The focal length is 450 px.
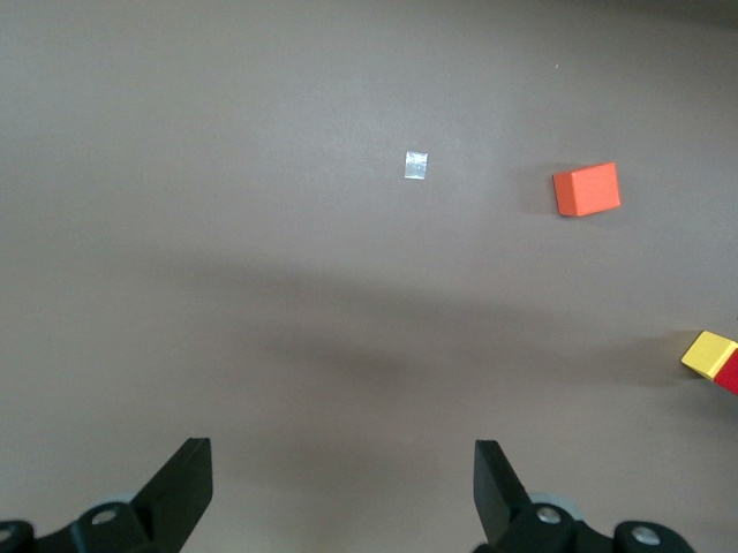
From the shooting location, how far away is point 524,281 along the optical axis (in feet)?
1.803

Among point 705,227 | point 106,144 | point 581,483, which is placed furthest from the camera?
point 581,483

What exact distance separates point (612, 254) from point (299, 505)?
0.518 metres

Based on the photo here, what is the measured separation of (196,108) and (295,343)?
0.296 meters

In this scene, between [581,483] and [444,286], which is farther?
[581,483]

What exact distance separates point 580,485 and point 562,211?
37.3 cm

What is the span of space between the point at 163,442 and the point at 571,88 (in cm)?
66.2

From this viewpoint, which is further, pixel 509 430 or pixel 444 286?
pixel 509 430

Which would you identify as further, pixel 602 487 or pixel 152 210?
pixel 602 487

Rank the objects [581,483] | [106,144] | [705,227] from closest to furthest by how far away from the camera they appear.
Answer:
1. [106,144]
2. [705,227]
3. [581,483]

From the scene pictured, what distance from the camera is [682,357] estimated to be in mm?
574

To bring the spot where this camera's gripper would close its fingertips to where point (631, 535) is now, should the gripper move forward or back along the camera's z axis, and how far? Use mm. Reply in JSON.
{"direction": "back", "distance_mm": 68}

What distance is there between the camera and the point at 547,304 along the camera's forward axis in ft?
1.823

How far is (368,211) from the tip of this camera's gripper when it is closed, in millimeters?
392

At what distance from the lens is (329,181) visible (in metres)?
0.520

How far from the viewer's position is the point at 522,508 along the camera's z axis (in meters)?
0.112

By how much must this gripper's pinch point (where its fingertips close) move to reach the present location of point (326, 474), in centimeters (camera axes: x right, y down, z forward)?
(-5.0, 19.2, 42.2)

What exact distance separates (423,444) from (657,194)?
1.396 feet

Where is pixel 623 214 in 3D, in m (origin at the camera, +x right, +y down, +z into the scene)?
(0.304, -0.081, 0.539)

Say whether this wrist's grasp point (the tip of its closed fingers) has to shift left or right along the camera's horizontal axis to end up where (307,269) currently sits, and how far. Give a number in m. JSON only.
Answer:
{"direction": "left", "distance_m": 0.068}

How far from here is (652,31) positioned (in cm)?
50.3

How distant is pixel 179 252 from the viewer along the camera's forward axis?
52.9 centimetres

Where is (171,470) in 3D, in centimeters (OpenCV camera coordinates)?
(-5.6, 5.3, 12.4)

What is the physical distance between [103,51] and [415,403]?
54.7cm

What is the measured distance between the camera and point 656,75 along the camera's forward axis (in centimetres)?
51.1

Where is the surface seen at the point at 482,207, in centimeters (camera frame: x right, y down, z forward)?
(13.1, -8.8, 53.2)

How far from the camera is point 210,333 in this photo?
54.8cm
